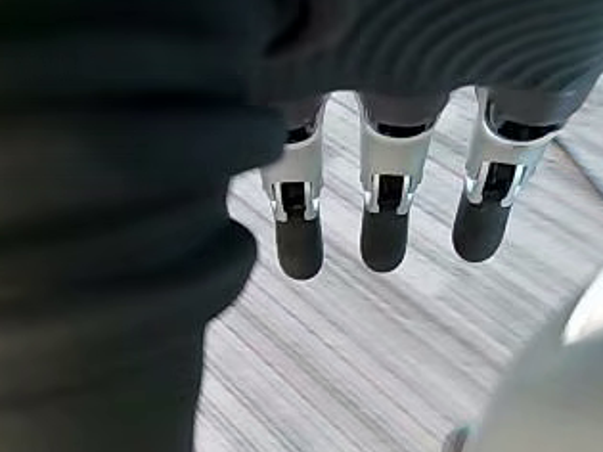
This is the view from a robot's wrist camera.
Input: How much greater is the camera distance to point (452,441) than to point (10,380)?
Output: Around 48.3 centimeters.
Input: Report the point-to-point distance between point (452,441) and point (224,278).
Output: Around 53.5 centimeters.
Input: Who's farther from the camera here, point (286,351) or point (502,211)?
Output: Point (286,351).
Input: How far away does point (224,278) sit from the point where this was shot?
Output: Around 6.6 centimeters.
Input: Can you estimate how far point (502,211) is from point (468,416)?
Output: Around 42.7 centimeters.
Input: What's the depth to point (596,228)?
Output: Around 56.9 centimeters.
